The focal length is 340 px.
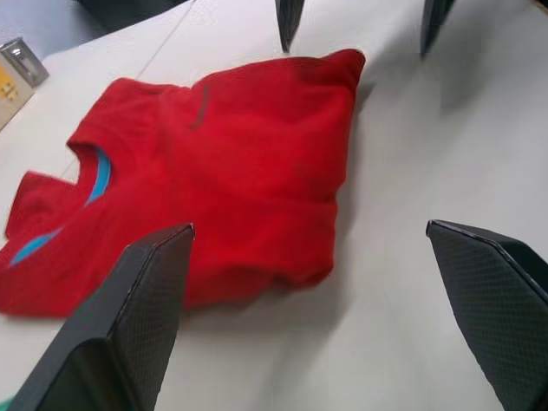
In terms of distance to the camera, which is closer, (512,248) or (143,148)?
(512,248)

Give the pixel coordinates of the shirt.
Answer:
[212,162]

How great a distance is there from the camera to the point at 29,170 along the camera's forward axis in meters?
0.330

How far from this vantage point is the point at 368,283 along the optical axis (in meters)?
0.142

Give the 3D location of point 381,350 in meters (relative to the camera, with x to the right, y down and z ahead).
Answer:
(0.039, 0.053, 0.124)

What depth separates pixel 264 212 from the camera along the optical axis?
0.493 ft

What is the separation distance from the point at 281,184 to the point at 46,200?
0.752 ft

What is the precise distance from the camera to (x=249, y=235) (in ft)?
0.458

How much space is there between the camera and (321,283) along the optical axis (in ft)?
0.492

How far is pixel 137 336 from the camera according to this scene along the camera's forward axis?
62 mm

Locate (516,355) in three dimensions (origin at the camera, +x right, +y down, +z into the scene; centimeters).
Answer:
(4.7, 2.9, 6.5)

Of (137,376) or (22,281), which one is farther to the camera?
(22,281)

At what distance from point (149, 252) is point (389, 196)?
0.129 m

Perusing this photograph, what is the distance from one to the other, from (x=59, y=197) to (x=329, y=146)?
0.234m

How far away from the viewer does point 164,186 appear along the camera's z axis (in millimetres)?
198

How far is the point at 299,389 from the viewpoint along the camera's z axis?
0.126 metres

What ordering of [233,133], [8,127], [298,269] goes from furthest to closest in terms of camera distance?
[8,127], [233,133], [298,269]
